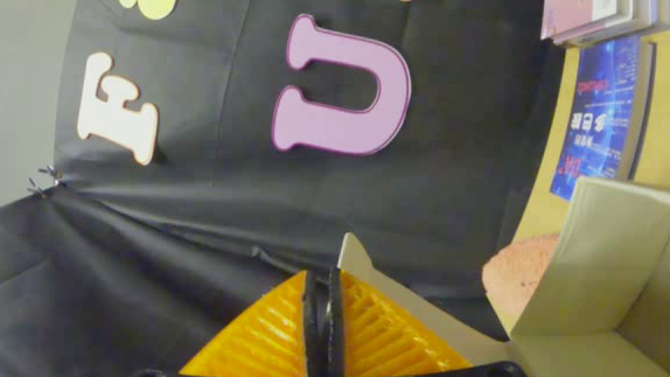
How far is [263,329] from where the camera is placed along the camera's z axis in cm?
10.4

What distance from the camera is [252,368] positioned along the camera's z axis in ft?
0.278

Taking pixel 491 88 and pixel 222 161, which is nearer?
pixel 491 88

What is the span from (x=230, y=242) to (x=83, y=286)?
0.399 m

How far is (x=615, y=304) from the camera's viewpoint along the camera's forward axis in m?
0.333

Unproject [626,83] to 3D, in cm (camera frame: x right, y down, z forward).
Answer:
(41.0, -14.4, 40.1)

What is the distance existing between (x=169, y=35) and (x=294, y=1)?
1.105ft

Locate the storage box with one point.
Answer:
(667, 312)

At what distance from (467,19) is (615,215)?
64.2cm

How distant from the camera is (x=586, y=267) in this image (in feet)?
1.081

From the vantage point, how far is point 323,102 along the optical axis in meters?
0.847

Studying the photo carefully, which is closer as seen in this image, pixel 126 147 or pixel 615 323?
pixel 615 323

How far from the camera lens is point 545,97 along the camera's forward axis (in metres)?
0.783

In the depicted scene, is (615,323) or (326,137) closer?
(615,323)

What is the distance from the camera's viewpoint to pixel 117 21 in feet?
2.712

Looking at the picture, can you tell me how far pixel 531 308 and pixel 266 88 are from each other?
74.4 centimetres

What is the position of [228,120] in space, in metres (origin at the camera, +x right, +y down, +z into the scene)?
(-0.257, -0.181, 0.880)

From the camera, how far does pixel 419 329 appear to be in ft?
0.344
